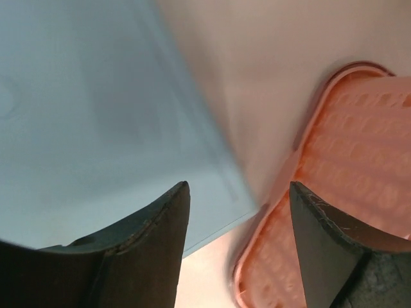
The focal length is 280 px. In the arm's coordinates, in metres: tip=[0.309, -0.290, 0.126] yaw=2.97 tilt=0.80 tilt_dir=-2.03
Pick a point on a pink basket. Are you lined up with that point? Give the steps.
Pink basket: pixel (406, 141)
Spot straight below the gripper: (206, 160)
Offset right in the image ≈ 0.106 m
Offset up in the image ≈ 0.022 m
Image right, in the arm's axes = (cos(yaw), sin(yaw)) = (cos(2.97), sin(2.97)) = (-0.985, 0.171)
Image up, in the arm's axes = (-sin(yaw), cos(yaw)) = (-0.171, -0.985)
Move = offset right × image right + offset up × image up = 0.106 × (-0.985, 0.171) + 0.022 × (-0.171, -0.985) = (-0.108, -0.004) m
Goal = tip + move = (0.309, -0.290) + (-0.108, -0.004) = (0.201, -0.294) m
Length of the move = √((-0.108)² + (-0.004)²) = 0.108 m
Lined up (within 0.02 m)? 0.108 ≥ 0.02, so no
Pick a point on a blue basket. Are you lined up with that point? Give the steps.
Blue basket: pixel (66, 96)
Spot straight below the gripper: (206, 160)
Offset right in the image ≈ -0.113 m
Offset up in the image ≈ 0.056 m
Image right, in the arm's axes = (cos(yaw), sin(yaw)) = (cos(2.97), sin(2.97)) = (-0.985, 0.171)
Image up, in the arm's axes = (-sin(yaw), cos(yaw)) = (-0.171, -0.985)
Move = offset right × image right + offset up × image up = -0.113 × (-0.985, 0.171) + 0.056 × (-0.171, -0.985) = (0.102, -0.074) m
Goal = tip + move = (0.309, -0.290) + (0.102, -0.074) = (0.411, -0.364) m
Length of the move = √(0.102² + (-0.074)²) = 0.126 m
Lined up (within 0.02 m)? 0.126 ≥ 0.02, so no
